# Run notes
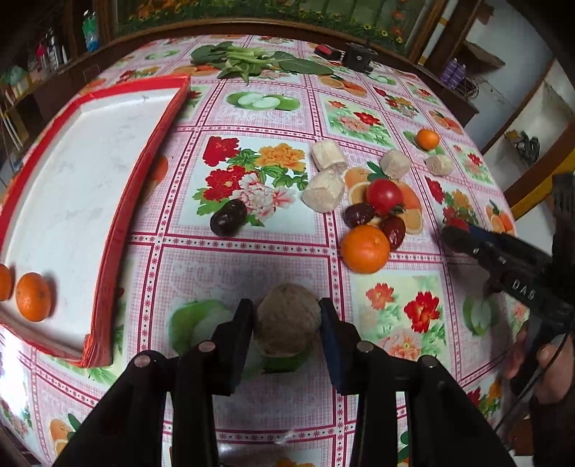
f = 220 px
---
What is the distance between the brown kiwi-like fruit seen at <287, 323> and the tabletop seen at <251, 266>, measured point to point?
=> 5.1 cm
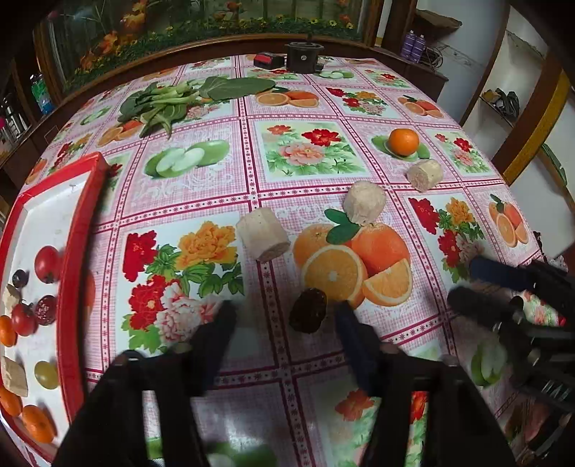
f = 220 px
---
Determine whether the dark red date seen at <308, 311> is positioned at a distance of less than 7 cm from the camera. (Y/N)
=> N
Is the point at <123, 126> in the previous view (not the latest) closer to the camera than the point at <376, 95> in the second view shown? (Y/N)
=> Y
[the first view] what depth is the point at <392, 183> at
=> 15.8 cm
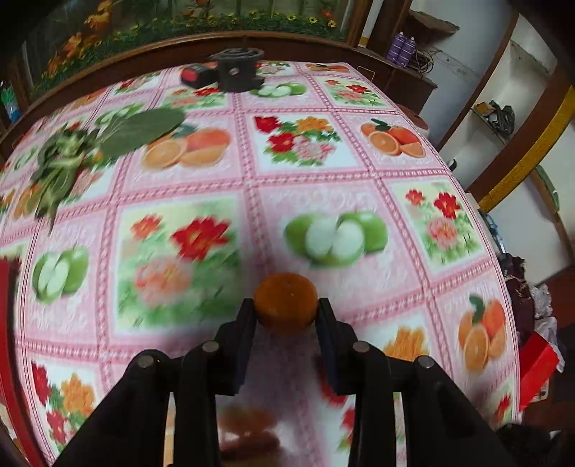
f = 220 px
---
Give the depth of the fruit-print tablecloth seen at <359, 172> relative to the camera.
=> 19.8 cm
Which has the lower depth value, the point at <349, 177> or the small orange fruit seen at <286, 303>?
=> the small orange fruit seen at <286, 303>
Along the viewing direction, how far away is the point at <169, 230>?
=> 14.3 cm
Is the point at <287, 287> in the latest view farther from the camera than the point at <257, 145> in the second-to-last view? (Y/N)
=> N
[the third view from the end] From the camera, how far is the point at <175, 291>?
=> 12.3 cm
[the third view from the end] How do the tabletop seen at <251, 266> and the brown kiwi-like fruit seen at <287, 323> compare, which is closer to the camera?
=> the brown kiwi-like fruit
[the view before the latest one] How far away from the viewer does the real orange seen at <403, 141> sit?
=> 18.8 cm
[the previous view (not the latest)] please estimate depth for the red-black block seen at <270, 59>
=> 30.3 cm
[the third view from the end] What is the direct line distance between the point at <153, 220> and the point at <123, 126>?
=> 14.9 cm
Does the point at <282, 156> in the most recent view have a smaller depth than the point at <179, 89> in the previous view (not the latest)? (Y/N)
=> Y
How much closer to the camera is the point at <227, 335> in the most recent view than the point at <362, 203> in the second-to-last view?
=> 5.6 cm
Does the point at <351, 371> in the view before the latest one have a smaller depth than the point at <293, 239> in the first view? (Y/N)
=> Y
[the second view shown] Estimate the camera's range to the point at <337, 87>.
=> 29.4 cm
